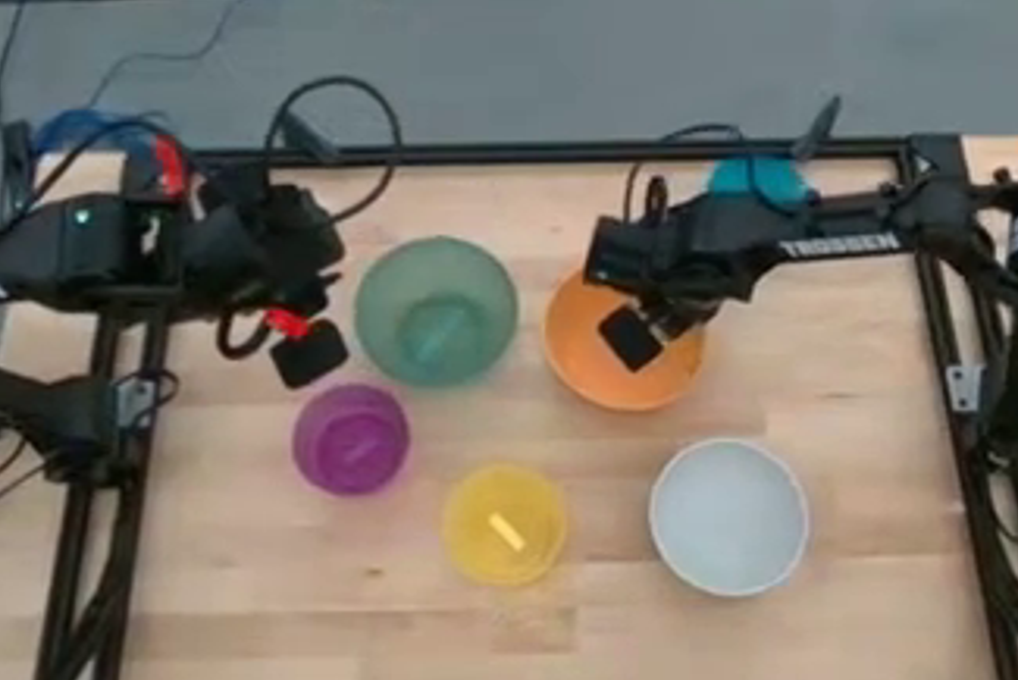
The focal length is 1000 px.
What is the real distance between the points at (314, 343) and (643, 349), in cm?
34.4
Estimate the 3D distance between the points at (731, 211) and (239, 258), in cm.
39.2
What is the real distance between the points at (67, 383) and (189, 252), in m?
0.323
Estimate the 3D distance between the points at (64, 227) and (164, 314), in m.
0.090
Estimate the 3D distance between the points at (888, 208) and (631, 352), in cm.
32.0
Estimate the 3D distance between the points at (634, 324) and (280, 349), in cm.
35.6
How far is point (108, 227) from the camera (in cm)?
65.2
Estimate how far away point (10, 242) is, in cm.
65.3
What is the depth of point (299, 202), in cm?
76.0
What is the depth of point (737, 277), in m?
0.832
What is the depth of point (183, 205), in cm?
68.9
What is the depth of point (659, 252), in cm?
86.3
